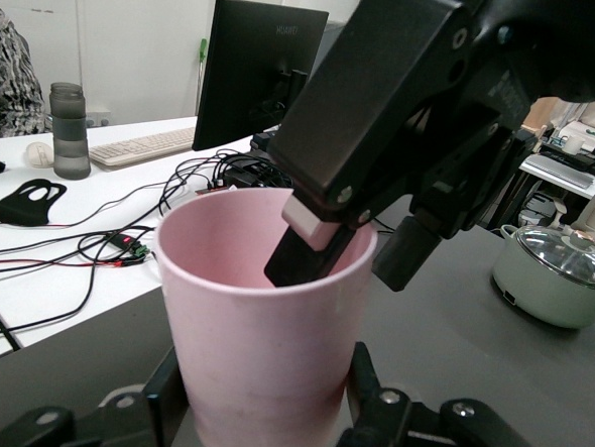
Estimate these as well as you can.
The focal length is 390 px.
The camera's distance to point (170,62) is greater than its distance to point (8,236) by 1698 mm.
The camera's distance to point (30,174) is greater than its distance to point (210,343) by 813 mm.
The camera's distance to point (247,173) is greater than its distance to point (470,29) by 971 mm.
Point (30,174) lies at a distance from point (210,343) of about 1025 mm.
